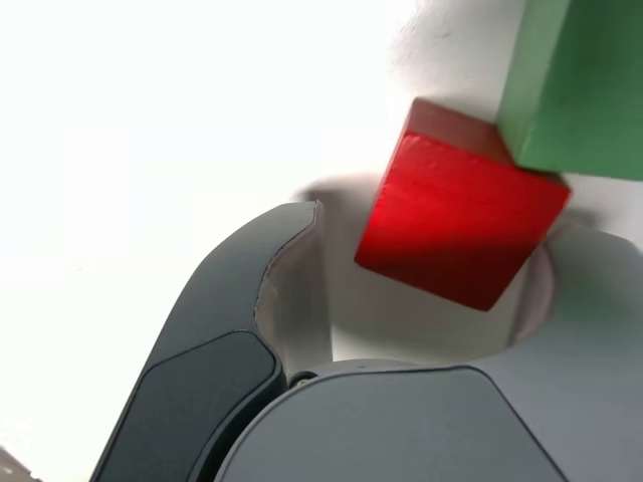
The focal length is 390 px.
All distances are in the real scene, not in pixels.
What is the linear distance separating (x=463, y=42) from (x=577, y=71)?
41 mm

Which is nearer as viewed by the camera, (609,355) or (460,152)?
(609,355)

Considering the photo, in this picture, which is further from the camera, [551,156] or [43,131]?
[43,131]

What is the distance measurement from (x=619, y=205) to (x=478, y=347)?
7.4 cm

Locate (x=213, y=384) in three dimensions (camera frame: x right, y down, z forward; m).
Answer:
(-0.018, 0.024, 0.067)

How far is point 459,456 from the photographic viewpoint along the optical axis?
0.163 feet

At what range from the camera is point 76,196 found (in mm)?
177

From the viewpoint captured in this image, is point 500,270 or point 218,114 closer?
point 500,270

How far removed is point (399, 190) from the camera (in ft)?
0.317

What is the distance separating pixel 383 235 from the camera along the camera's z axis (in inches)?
4.10

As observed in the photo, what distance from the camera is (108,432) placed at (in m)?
0.289

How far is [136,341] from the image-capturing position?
0.222 m

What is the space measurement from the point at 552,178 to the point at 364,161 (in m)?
0.061

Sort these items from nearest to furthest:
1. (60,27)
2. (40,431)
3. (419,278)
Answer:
(419,278), (60,27), (40,431)

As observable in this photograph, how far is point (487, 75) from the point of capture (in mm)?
112

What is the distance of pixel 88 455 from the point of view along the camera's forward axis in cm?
31.9

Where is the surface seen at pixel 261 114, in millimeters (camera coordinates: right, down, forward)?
(-20, -44, 135)

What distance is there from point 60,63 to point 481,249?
0.160 meters

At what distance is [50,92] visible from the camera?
15.3cm

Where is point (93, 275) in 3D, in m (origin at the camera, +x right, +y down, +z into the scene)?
(-0.117, 0.018, 0.202)

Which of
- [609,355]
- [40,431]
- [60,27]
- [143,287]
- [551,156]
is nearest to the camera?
[609,355]

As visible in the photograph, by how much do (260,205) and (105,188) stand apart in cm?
7.3

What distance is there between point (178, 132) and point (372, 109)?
0.073 meters
